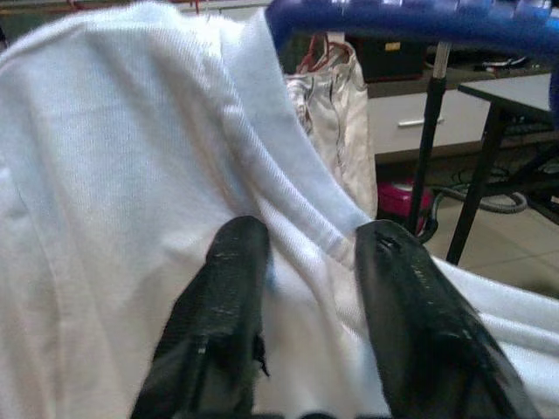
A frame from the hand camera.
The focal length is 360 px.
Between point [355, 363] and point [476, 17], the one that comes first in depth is point [476, 17].
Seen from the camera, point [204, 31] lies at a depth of 0.081 m.
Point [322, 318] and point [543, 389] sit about 0.055 m from each other.
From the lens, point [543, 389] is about 0.085 m away.
